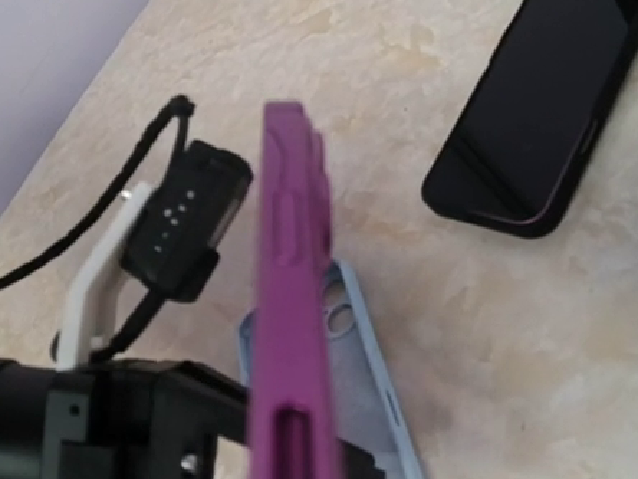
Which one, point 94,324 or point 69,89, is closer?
point 94,324

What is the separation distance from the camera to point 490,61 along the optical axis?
0.378m

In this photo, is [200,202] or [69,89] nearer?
[200,202]

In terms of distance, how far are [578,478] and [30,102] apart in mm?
715

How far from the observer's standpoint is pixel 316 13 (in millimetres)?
538

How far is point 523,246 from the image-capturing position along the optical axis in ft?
1.055

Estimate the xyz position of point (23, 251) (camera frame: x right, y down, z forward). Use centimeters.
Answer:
(-27.7, 1.1, 65.6)

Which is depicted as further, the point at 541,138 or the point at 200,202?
the point at 541,138

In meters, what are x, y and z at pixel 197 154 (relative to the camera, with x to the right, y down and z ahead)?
(-0.040, -0.028, 0.236)

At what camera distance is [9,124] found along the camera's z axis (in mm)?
771

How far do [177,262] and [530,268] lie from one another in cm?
16.0

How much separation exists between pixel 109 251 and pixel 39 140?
632 millimetres

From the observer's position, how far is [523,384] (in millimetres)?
288

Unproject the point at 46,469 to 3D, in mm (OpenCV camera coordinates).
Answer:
(-75, 64, 189)

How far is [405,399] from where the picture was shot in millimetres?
319

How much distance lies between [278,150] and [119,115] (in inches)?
23.39

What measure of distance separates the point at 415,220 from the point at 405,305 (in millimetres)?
48

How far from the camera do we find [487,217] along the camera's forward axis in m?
0.329

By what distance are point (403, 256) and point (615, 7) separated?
0.534 feet

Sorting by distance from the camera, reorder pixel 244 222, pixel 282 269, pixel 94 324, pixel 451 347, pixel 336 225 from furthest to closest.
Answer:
pixel 244 222, pixel 336 225, pixel 451 347, pixel 94 324, pixel 282 269

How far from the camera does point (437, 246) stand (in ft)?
1.158

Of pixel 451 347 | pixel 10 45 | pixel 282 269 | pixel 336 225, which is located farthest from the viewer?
pixel 10 45

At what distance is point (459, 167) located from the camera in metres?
0.354
